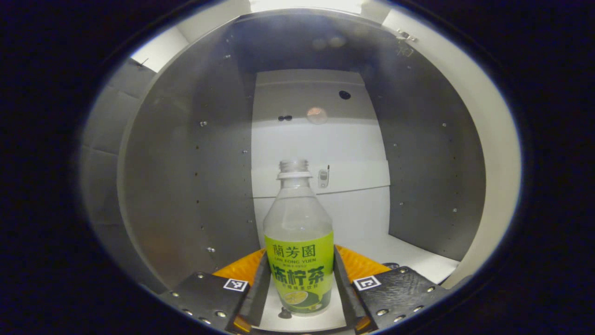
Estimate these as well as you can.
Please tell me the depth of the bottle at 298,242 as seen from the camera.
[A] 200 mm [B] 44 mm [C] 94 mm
C
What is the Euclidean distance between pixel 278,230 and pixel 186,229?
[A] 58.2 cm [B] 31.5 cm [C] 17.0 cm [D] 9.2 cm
D
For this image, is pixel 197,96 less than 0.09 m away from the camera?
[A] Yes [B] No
B
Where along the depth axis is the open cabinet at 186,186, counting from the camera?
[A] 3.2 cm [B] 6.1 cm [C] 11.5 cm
C
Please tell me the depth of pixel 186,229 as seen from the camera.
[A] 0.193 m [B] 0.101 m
B
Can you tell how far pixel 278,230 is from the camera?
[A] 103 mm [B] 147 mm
A
